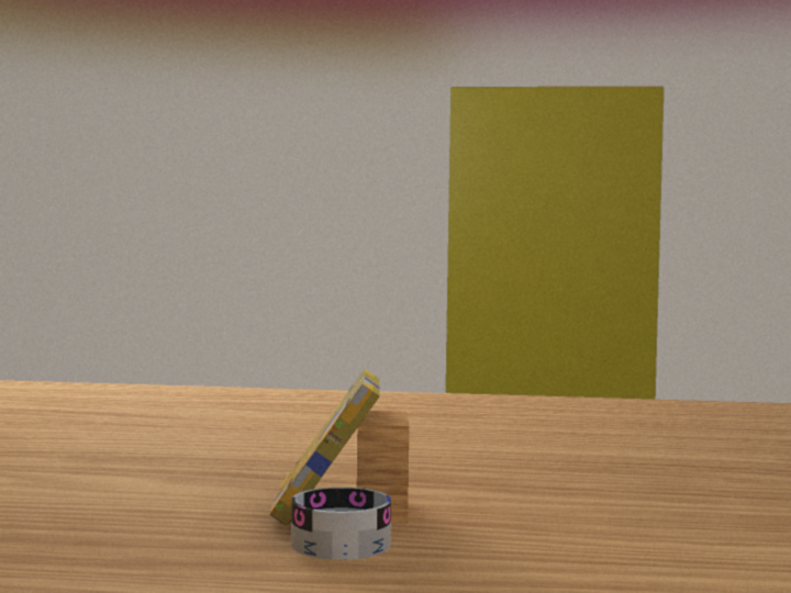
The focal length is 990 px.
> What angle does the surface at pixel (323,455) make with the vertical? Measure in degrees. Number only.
0
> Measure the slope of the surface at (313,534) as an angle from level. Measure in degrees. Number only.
90
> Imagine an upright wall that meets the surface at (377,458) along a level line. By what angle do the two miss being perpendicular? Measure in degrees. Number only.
90
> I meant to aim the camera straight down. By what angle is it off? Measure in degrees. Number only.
87
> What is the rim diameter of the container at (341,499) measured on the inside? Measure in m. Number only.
0.053
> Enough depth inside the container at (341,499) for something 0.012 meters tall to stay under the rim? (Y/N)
Y
